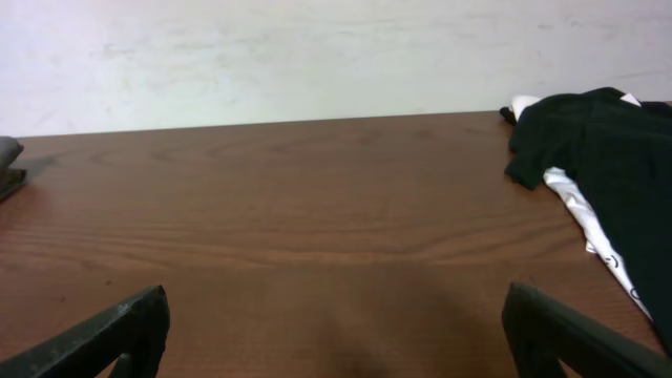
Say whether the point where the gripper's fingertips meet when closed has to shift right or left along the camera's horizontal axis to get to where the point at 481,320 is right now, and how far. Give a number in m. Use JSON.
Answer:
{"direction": "right", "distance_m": 0.112}

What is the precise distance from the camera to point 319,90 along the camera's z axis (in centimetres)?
56.8

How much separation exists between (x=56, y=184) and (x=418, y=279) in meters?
0.520

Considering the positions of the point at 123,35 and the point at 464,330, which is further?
the point at 123,35

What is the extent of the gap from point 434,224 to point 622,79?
1.479 feet

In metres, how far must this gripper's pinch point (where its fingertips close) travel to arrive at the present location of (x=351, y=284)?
0.207

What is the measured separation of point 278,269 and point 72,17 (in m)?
0.536

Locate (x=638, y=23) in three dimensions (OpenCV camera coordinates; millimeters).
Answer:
(443, -237, 490)

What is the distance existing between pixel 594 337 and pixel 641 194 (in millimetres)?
374

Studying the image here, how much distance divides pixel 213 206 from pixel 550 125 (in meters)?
0.440

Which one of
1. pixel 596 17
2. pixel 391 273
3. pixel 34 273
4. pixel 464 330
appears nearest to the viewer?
pixel 464 330

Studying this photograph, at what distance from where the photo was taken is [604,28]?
496 mm

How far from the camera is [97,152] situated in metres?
0.566

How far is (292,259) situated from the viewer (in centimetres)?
32.6

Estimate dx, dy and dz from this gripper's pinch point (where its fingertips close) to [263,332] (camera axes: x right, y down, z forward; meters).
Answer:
(-0.054, 0.078, 0.169)

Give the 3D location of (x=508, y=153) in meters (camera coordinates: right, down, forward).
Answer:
(0.235, -0.045, 0.454)

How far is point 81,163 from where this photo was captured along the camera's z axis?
541mm

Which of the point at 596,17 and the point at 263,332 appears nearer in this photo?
the point at 263,332

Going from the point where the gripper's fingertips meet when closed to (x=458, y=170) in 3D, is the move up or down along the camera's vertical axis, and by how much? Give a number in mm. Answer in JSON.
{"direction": "up", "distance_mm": 56}

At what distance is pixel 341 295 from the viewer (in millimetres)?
287

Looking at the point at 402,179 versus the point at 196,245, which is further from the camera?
the point at 402,179

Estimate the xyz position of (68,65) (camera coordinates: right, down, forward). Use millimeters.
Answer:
(-446, -206, 569)

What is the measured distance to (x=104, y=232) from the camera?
0.385 meters

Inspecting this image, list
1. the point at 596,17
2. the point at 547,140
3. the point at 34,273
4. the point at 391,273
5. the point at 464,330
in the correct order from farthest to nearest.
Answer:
the point at 596,17 > the point at 547,140 > the point at 34,273 > the point at 391,273 > the point at 464,330

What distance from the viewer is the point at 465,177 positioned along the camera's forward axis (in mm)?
415

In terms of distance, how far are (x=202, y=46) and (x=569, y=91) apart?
1.960 feet

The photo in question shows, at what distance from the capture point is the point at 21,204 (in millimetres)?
452
